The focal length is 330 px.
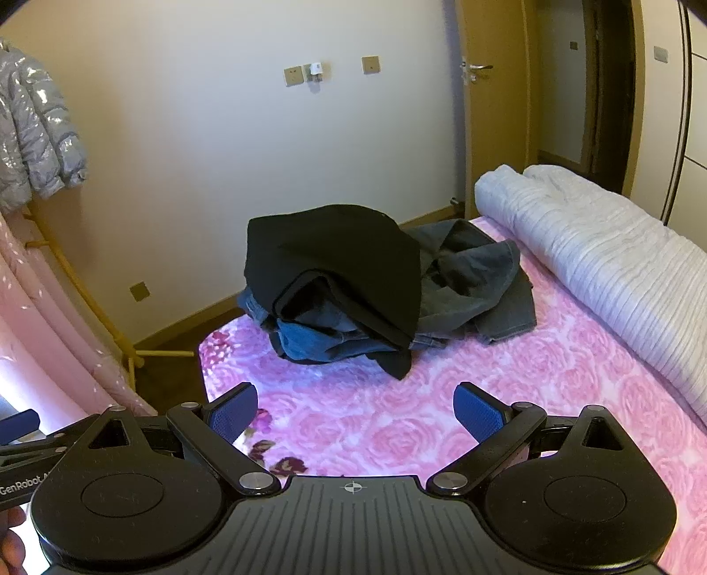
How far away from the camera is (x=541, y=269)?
0.81 metres

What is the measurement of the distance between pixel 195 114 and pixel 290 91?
462 mm

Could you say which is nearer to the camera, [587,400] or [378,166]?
[587,400]

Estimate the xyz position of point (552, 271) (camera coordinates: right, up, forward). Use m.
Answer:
(0.567, 0.094, 0.788)

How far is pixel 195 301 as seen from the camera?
1701 millimetres

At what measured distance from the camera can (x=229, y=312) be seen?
1.80 meters

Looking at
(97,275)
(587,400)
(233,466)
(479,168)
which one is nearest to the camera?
(233,466)

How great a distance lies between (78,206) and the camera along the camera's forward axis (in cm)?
112.2

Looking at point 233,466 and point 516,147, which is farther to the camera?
point 516,147

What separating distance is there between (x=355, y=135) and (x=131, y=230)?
125.2 centimetres

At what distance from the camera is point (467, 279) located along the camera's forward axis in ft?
2.30

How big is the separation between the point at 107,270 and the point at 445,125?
2.12 meters

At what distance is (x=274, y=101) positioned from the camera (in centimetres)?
133.0

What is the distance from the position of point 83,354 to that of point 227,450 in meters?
1.27

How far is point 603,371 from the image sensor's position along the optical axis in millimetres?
533

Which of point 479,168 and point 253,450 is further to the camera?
point 479,168

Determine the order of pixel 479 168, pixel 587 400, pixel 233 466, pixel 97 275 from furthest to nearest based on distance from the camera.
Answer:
pixel 479 168 > pixel 97 275 > pixel 587 400 > pixel 233 466

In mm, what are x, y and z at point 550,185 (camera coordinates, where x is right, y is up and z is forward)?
(686, 406, 909)

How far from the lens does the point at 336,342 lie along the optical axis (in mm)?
575

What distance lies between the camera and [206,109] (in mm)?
1208

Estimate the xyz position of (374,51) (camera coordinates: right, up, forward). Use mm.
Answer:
(141, 1340, 1364)

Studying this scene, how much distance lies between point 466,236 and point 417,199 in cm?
138.5

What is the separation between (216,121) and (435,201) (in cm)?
145.2
